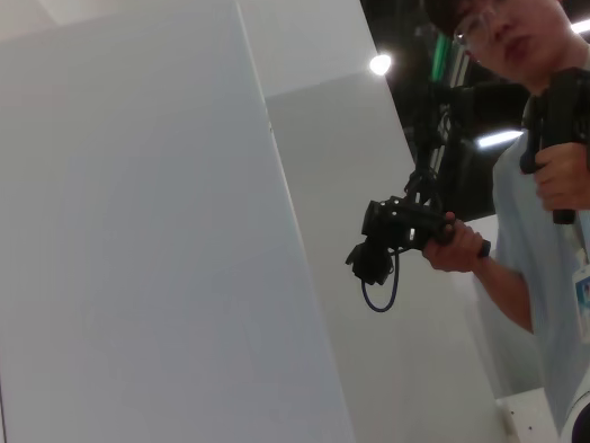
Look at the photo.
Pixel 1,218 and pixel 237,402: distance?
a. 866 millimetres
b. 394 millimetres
b.
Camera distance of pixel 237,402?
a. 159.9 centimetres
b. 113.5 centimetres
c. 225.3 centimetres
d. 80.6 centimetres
d.
